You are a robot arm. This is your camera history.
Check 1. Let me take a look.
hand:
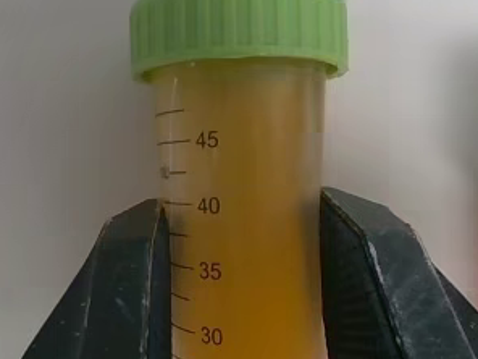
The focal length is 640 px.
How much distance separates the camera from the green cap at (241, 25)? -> 83 mm
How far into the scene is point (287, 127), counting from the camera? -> 90 mm
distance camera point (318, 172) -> 96 mm
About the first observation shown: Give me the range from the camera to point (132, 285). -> 73 mm
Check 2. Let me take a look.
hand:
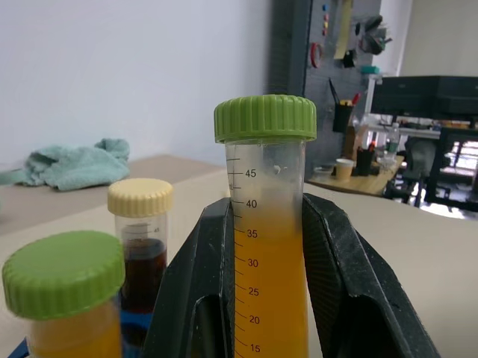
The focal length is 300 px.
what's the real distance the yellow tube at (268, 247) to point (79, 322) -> 63 mm
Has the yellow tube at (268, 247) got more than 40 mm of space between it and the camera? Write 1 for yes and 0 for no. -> 1
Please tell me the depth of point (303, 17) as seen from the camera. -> 1003 mm
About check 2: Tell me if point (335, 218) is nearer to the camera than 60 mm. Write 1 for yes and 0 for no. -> 0
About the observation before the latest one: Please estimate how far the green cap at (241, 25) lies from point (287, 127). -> 16 mm
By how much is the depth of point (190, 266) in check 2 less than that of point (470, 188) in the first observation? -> 49 mm
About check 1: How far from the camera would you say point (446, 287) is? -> 74 mm
